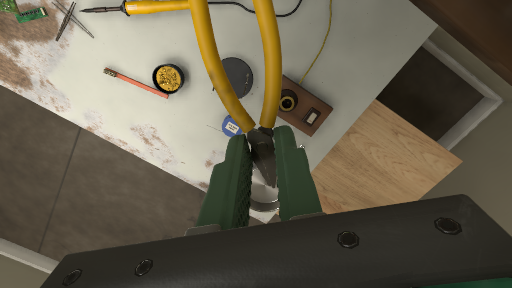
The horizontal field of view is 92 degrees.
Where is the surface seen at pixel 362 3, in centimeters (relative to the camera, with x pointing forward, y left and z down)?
(52.7, -22.6, -29.8)

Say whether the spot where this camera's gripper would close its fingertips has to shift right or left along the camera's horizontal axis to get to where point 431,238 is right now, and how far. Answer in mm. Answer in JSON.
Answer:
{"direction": "right", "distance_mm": 32}

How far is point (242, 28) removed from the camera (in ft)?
1.832

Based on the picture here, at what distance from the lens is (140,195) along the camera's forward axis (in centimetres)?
172.9

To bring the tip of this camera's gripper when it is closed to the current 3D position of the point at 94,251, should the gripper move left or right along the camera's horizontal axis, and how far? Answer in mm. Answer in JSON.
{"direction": "left", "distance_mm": 51}

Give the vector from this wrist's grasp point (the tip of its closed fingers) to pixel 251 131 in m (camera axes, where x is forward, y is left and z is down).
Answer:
(-0.011, 0.007, -0.007)

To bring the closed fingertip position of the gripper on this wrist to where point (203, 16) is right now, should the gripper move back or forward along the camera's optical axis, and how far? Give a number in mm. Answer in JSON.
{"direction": "back", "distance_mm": 36}

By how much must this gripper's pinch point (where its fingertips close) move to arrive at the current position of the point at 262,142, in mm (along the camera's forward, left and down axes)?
(-9, 0, -1)

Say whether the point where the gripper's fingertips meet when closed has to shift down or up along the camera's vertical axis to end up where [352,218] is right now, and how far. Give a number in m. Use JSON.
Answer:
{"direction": "down", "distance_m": 0.018}

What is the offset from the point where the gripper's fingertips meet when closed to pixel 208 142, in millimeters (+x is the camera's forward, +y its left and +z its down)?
(531, 135, -4)

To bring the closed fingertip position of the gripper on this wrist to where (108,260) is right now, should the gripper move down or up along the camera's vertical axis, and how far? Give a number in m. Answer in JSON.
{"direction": "down", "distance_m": 0.032}

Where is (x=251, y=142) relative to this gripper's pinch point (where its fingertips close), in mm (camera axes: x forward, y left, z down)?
(-8, 7, -1)

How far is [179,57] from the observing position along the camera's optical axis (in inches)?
23.29

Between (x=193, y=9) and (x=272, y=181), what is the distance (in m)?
0.103

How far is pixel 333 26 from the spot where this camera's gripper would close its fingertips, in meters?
0.501

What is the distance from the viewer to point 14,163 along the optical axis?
65.56 inches

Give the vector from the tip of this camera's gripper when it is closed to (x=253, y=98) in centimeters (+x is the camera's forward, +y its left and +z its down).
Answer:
(47.2, 1.1, -11.5)

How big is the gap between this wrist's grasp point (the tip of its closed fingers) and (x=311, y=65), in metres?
0.482
